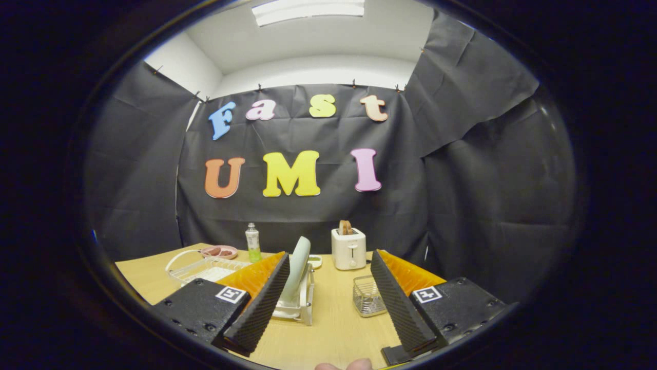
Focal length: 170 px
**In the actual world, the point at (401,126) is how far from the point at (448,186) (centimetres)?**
About 56.8 cm

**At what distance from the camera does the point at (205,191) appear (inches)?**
About 34.0 in

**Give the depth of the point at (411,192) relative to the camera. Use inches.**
About 38.3 in

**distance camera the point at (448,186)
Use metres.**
About 0.728 m

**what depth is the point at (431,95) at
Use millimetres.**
About 688 mm

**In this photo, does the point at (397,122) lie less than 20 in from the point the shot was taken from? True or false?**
False

